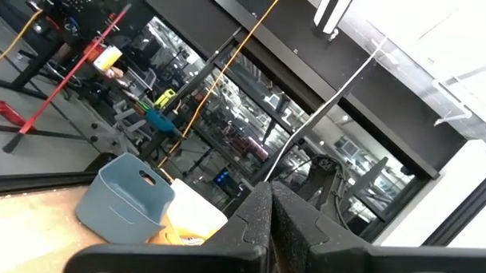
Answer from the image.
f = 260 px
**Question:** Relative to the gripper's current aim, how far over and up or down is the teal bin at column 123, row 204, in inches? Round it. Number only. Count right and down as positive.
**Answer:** (-8, +7)

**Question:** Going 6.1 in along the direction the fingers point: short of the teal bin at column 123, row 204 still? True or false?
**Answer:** True.

